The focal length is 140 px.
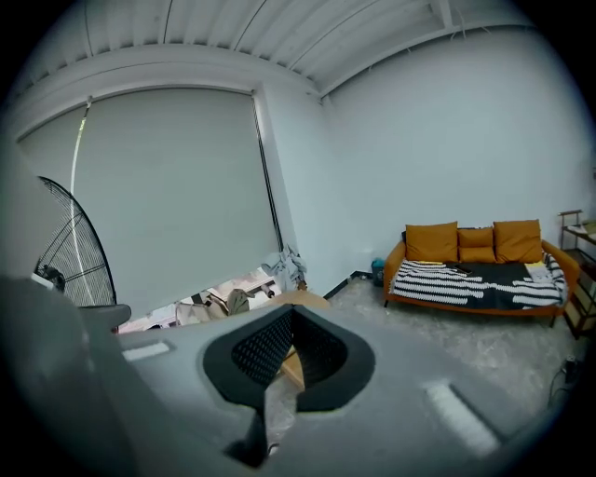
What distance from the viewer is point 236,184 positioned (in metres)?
1.174

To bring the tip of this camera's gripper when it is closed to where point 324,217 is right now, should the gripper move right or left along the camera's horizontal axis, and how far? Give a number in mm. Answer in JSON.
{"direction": "right", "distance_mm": 338}

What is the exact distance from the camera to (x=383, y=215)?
1.527m

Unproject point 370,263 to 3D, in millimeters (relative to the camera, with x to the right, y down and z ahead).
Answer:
(1028, 384, 1758)

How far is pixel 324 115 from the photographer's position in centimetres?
162.9

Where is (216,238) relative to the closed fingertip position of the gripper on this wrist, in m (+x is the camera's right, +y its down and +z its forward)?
(-0.630, -0.019, 0.966)

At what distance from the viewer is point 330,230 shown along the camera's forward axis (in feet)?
5.153

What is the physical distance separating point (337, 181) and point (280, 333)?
186.4 centimetres

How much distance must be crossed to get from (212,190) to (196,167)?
9.35 inches

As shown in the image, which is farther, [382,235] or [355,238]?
[355,238]

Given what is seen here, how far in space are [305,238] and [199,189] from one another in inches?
40.18

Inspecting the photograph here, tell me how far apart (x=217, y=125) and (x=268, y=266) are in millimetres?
1383

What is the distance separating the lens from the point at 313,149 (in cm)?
144.8

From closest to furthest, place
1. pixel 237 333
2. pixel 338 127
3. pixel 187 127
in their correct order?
1. pixel 237 333
2. pixel 187 127
3. pixel 338 127

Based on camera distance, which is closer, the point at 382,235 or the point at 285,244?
the point at 285,244

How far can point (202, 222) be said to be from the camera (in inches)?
39.42

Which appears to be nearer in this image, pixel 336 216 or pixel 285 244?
pixel 285 244

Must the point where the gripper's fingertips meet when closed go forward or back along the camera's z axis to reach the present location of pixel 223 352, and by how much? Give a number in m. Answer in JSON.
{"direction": "back", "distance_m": 0.059}

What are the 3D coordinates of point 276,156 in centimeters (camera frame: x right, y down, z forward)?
(-16.7, -71.8, 119.9)

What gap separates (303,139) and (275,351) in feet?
5.569

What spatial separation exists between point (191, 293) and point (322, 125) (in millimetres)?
2353

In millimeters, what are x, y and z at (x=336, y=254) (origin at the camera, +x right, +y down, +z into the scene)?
(511, 241, 1652)

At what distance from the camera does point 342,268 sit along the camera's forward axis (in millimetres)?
1735

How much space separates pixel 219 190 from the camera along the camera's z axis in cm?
108.1

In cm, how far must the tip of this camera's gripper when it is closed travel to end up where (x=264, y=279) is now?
143.1

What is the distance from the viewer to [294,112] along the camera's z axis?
51.28 inches

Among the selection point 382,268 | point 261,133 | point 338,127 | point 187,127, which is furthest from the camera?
point 338,127
